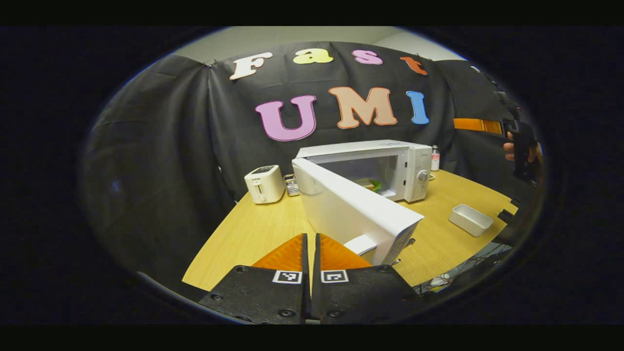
In this photo, of the spot at pixel (375, 257) and the spot at pixel (412, 219), the more distant one is the spot at pixel (375, 257).
Looking through the camera, the spot at pixel (276, 120) is about 75.5 cm away.
Of the spot at pixel (321, 211) and the spot at pixel (202, 145), the one farther from the camera is the spot at pixel (202, 145).
From the viewpoint of this photo, the spot at pixel (419, 251) is 26.6 cm away.
